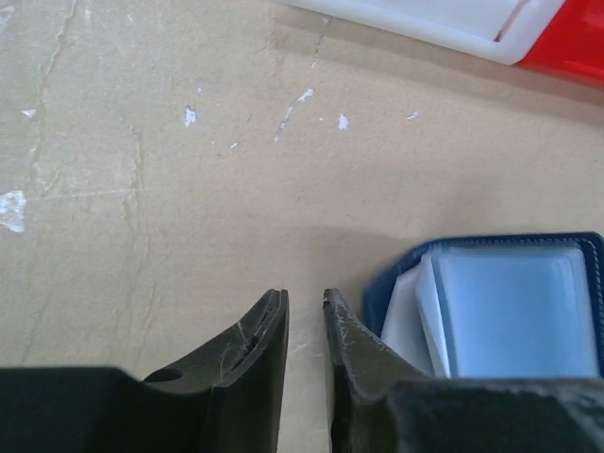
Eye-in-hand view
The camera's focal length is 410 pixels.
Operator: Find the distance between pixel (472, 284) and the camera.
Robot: The camera is separated from pixel (472, 284) by 18.4 centimetres.
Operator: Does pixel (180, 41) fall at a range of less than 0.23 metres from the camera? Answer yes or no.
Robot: Yes
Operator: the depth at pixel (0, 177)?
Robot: In this image, the depth of pixel (0, 177) is roughly 17.5 centimetres.
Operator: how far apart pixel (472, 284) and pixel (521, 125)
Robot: Going straight from pixel (472, 284) to pixel (521, 125) covers 9.6 centimetres.
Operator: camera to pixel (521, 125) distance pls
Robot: From the lens, pixel (521, 125) is about 21.3 centimetres away.
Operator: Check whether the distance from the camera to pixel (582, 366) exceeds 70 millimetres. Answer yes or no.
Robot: Yes
